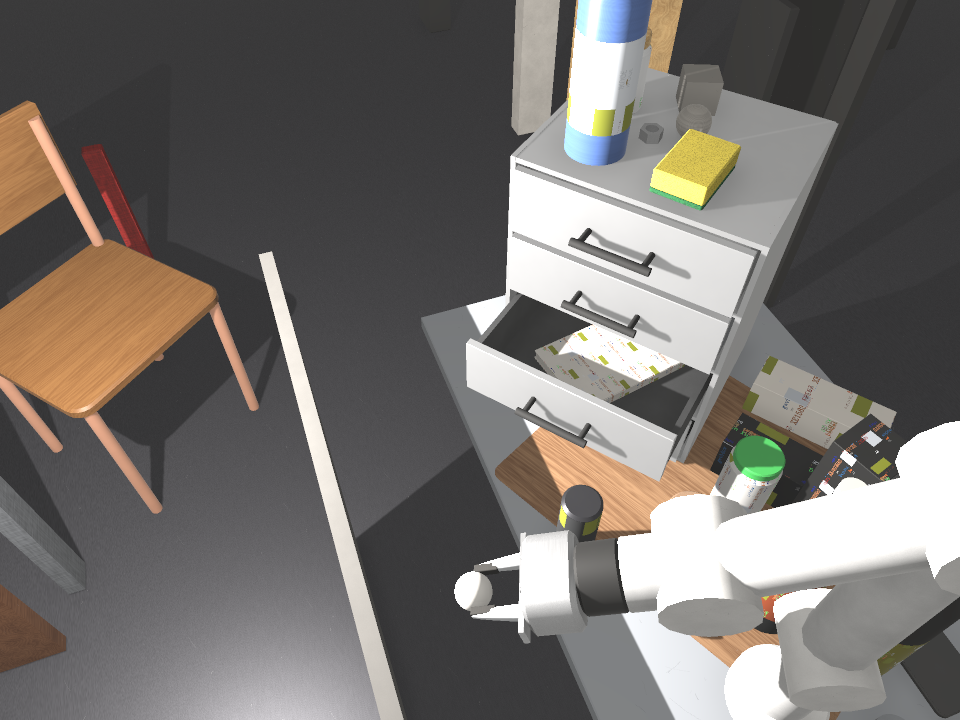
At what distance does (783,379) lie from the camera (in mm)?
1120

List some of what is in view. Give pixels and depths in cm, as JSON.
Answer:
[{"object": "jar", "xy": [751, 473], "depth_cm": 92.5}, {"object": "sponge", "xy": [694, 169], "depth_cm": 81.1}]

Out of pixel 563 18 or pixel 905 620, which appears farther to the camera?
pixel 563 18

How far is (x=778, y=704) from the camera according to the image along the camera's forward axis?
80.7 centimetres

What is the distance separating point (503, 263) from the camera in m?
2.50

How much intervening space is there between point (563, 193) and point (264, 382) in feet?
5.00

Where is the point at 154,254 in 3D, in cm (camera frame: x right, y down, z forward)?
(-113.8, -36.9, 253.1)

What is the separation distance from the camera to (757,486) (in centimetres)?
93.5

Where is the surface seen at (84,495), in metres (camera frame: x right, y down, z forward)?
(-1.048, 0.359, 1.918)

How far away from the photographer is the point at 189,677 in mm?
1621

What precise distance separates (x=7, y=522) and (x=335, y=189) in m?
1.67

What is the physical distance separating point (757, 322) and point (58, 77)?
338.2 cm

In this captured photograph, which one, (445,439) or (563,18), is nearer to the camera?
(445,439)

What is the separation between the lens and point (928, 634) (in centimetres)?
74.7

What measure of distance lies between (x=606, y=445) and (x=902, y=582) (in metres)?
0.43

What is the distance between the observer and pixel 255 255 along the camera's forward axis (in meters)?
2.53

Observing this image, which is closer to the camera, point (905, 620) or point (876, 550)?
point (876, 550)

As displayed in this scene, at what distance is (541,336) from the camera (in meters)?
1.11
